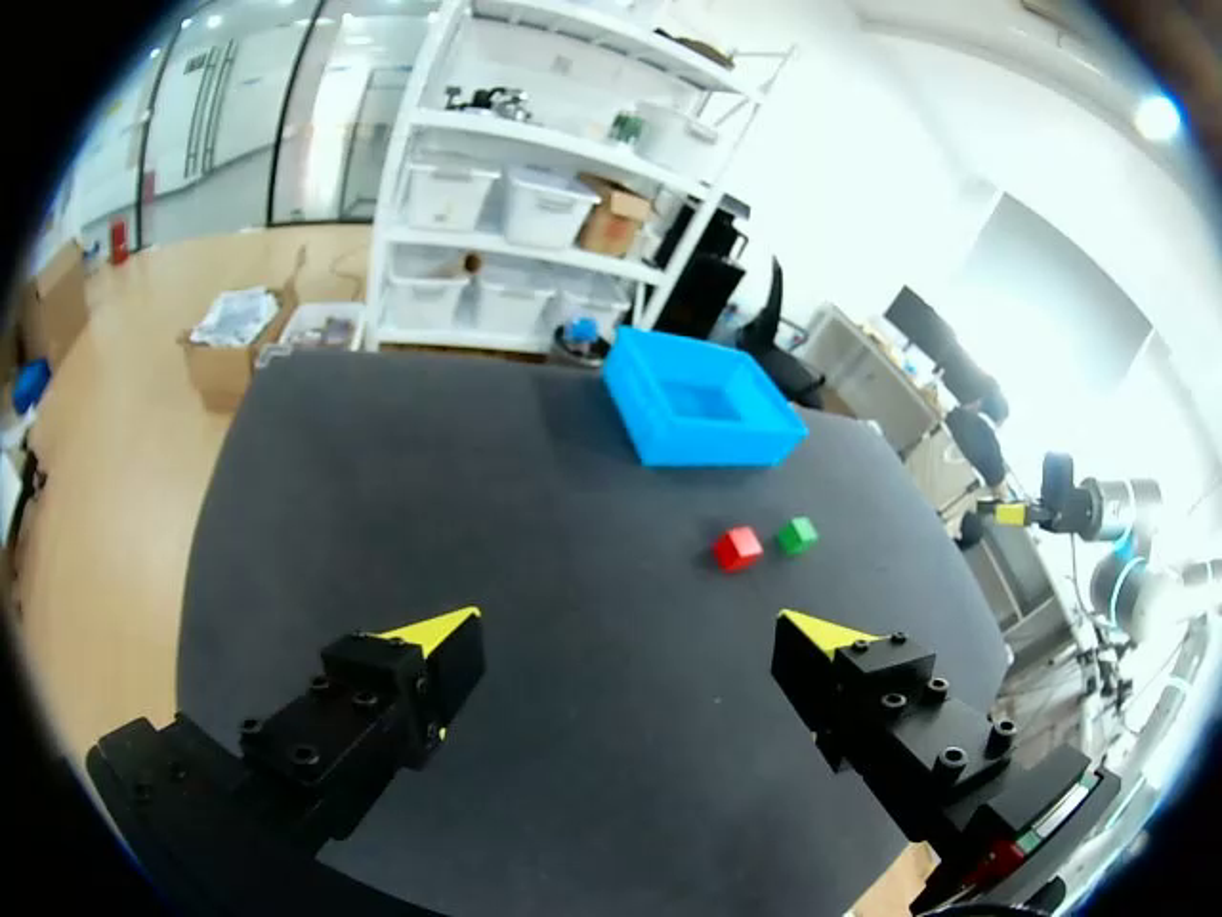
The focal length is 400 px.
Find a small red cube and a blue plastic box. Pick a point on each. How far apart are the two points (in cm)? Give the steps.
Small red cube: at (736, 549), depth ≈ 36.0 cm
Blue plastic box: at (697, 405), depth ≈ 55.2 cm
Gap across the image ≈ 16.2 cm
Depth gap = 55.2 - 36.0 = 19.2 cm
Total distance = sqrt(gap across the image^2 + depth gap^2) = sqrt(16.2^2 + 19.2^2) = 25.1 cm
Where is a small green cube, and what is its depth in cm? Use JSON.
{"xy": [795, 535], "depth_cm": 41.7}
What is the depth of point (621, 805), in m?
0.197
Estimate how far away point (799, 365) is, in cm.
164.0
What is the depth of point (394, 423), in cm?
32.2
